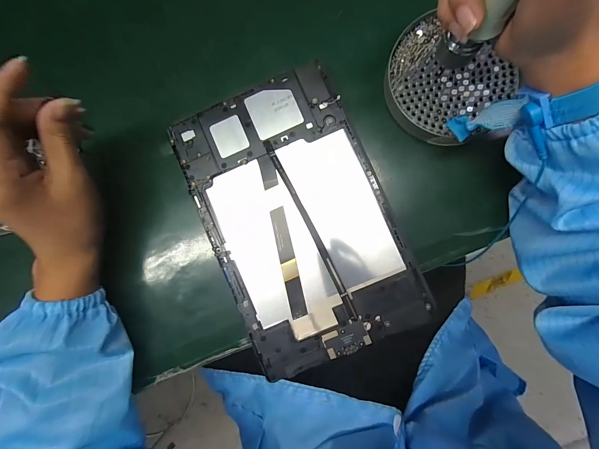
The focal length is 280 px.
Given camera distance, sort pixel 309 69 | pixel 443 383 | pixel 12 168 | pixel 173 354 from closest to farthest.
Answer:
pixel 12 168
pixel 309 69
pixel 173 354
pixel 443 383

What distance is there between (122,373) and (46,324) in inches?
2.92

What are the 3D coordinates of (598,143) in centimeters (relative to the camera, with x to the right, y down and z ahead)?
(18.2, -5.0, 17.0)

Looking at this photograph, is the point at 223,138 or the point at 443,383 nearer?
the point at 223,138

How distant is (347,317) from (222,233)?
129mm

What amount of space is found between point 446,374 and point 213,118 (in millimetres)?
401

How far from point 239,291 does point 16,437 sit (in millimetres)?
195

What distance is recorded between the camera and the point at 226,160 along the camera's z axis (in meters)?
0.247

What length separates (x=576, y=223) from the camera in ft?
0.615

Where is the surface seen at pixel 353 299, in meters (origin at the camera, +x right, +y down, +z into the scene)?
(0.045, 0.062, 0.234)

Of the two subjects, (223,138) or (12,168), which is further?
(223,138)

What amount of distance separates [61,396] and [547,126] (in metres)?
0.409

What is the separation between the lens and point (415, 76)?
0.830 ft

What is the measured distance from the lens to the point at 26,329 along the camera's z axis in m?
0.211

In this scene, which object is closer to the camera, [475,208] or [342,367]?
[475,208]

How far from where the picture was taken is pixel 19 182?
0.180 m

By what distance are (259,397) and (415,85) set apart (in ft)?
1.400

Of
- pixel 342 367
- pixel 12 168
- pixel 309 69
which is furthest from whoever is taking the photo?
pixel 342 367

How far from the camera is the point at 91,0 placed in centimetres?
76.2

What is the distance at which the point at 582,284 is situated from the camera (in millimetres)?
210

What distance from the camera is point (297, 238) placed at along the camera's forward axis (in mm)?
244

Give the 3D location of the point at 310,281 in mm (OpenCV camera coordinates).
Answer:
(9, 50, 243)

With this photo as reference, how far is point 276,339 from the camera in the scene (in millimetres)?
235
